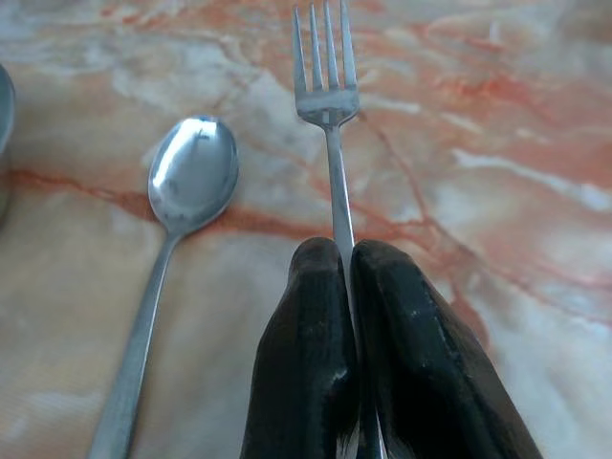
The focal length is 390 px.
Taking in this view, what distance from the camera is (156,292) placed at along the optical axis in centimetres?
14.5

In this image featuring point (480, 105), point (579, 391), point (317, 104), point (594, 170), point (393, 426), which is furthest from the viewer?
point (480, 105)

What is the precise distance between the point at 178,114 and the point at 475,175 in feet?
0.512

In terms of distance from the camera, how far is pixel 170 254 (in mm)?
155

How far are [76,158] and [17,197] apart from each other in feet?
0.100

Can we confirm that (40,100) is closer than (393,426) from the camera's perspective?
No

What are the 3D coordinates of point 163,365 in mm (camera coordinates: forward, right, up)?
(129, -47, -46)

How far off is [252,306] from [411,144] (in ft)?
0.376

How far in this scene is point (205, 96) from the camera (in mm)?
220

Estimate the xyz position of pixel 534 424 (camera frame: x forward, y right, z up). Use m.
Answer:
(0.118, 0.069, -0.059)

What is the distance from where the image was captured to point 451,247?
15.9 cm

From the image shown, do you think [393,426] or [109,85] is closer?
[393,426]

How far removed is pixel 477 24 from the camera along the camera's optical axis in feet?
0.883

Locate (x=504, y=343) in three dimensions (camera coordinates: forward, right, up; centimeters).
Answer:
(13.4, 6.8, -4.0)

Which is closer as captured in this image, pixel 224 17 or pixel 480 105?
pixel 480 105

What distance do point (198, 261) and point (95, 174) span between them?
0.075m

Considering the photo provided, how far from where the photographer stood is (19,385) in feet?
0.410

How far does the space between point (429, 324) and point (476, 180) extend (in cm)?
13.8

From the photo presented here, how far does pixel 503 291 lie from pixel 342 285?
0.325 feet

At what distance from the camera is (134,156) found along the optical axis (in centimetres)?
19.1

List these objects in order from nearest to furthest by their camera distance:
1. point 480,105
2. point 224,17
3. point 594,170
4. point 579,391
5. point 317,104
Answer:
point 579,391, point 317,104, point 594,170, point 480,105, point 224,17

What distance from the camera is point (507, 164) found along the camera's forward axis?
7.38 inches

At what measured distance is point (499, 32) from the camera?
10.35 inches
